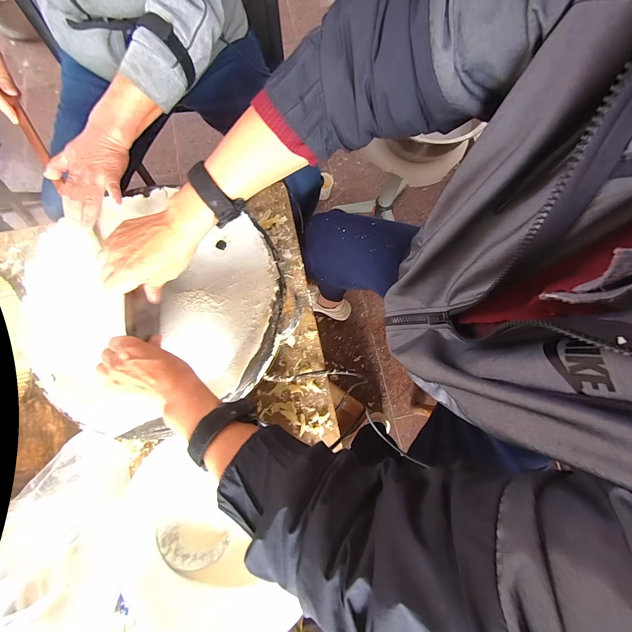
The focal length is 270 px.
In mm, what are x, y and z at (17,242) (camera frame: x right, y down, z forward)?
(-624, -154, 571)

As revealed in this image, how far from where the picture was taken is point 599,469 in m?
0.121

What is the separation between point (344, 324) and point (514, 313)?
2.597 feet

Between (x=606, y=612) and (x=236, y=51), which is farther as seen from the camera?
(x=236, y=51)

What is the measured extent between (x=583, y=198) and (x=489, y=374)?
0.125 metres

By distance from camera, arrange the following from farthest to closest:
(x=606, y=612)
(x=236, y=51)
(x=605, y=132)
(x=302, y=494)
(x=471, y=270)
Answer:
(x=236, y=51), (x=471, y=270), (x=302, y=494), (x=605, y=132), (x=606, y=612)

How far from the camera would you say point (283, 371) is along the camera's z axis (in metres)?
0.522

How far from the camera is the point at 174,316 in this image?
0.387 metres

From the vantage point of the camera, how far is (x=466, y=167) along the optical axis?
0.705ft

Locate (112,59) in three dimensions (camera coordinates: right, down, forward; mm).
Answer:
(-363, -457, 487)

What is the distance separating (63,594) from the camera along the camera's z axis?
1.328 feet

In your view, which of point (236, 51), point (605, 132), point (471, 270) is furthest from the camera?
point (236, 51)

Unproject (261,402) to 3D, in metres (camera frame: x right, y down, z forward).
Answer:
(-0.103, 0.164, 0.515)

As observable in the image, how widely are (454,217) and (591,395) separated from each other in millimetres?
153

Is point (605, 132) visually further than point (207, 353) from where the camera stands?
No

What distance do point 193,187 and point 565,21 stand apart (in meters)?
0.283

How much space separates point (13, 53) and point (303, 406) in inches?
74.52

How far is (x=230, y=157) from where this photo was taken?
267mm

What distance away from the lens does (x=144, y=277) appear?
0.995ft

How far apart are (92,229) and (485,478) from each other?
21.18 inches

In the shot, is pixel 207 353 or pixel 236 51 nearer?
pixel 207 353

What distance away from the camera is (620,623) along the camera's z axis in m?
0.093

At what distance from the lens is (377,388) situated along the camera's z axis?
3.186 feet
